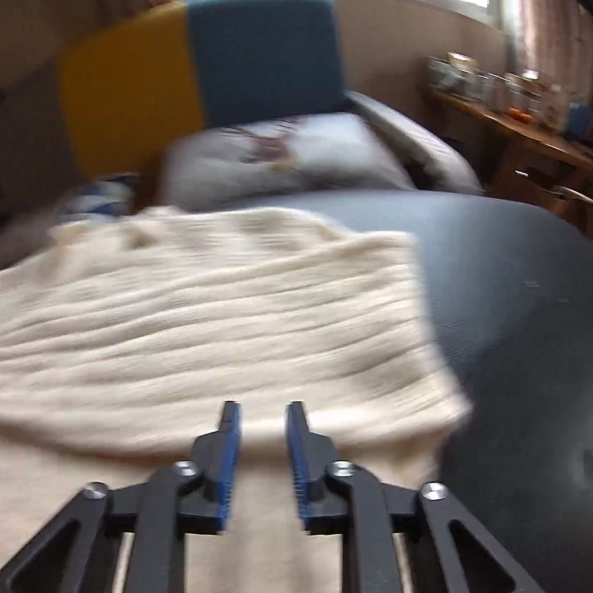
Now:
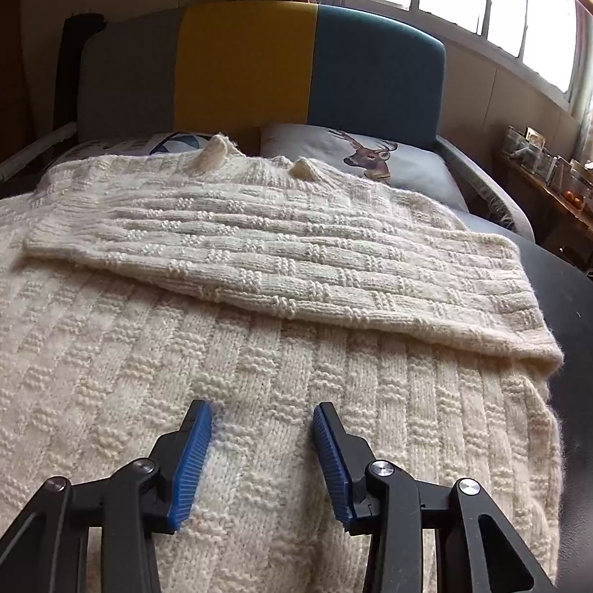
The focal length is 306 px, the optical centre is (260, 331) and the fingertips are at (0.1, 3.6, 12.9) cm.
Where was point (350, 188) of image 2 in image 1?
[190, 237]
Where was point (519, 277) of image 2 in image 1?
[397, 298]
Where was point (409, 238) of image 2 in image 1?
[245, 290]
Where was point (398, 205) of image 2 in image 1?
[245, 235]
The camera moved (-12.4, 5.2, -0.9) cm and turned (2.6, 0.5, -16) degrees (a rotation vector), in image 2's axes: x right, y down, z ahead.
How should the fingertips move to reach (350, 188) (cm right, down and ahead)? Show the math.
In image 1: (190, 237)
Lens distortion: too large to triangulate
Depth by eye ≈ 25.1 cm
Right of the camera ≈ 8.4 cm
Down from the camera ≈ -13.2 cm
From the fingertips = (right, down, depth) - fingertips = (8.4, -13.2, 25.1) - (0.1, 3.6, 12.9) = (8.3, -16.8, 12.2) cm
Between the fingers? no
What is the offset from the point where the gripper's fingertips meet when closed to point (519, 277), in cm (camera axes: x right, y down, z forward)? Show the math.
In image 1: (397, 298)
Lens distortion: too large to triangulate
Depth by eye ≈ 17.4 cm
Right of the camera ≈ 20.6 cm
Down from the camera ≈ -4.3 cm
From the fingertips = (right, down, depth) - fingertips = (20.6, -4.3, 17.4) - (0.1, 3.6, 12.9) = (20.5, -7.9, 4.5) cm
Between the fingers? no
